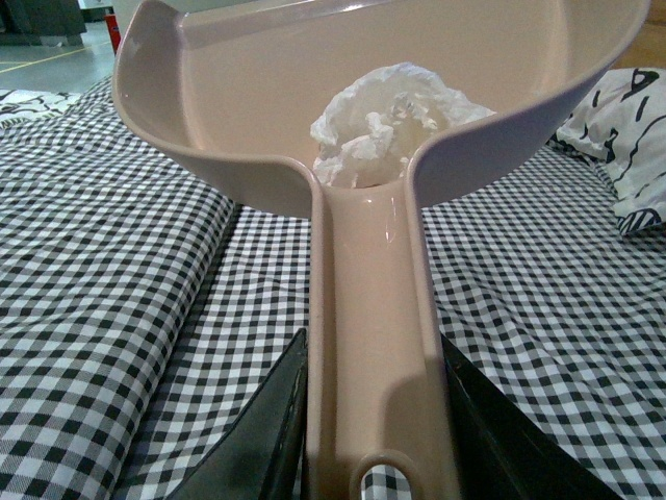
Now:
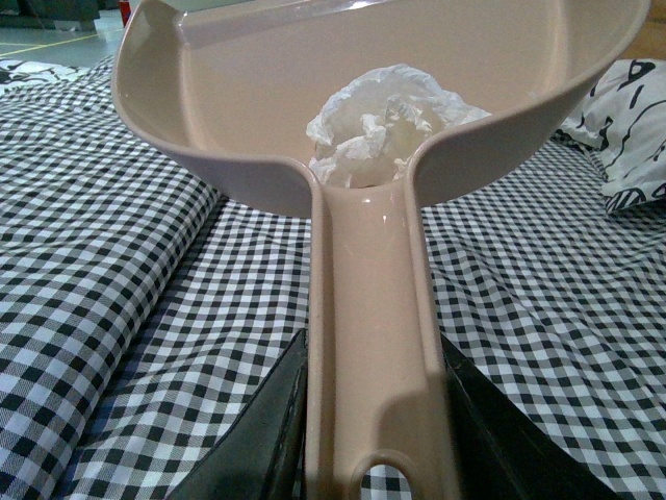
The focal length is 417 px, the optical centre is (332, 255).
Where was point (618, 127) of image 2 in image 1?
[625, 140]
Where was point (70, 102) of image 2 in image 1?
[61, 142]
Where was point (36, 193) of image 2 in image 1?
[32, 255]
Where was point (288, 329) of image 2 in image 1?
hidden
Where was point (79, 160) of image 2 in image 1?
[74, 212]
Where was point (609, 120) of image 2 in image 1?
[614, 132]
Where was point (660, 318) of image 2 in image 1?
out of view
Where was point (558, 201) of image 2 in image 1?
[568, 222]
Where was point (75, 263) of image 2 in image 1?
[76, 341]
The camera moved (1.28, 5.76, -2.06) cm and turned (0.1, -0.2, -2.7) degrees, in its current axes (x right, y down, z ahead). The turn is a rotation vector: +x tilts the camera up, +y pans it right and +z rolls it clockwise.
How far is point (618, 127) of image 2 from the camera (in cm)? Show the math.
Same point in image 1: (625, 140)
Lens distortion: small
Without the rotation = (625, 140) rotated by (-0.1, 0.2, 2.7) degrees = (632, 154)
Shift in y = 154 - 127 = 27 px
Pixels from centre = 154 - 255 = -101 px
Depth = (focal length * move down - pixels from centre * move ahead) / shift = (417 * 5.76 - (-101) * (-2.06)) / 27 = (2401.92 - 208.06) / 27 = 2193.86 / 27 = 81.3 cm
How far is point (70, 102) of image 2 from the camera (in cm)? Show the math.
Same point in image 1: (61, 142)
Lens distortion: small
Without the rotation = (61, 142) rotated by (-0.1, 0.2, 2.7) degrees = (69, 130)
Shift in y = 130 - 102 = 28 px
Pixels from centre = 130 - 255 = -125 px
Depth = (focal length * move down - pixels from centre * move ahead) / shift = (417 * 5.76 - (-125) * (-2.06)) / 28 = (2401.92 - 257.5) / 28 = 2144.42 / 28 = 76.6 cm
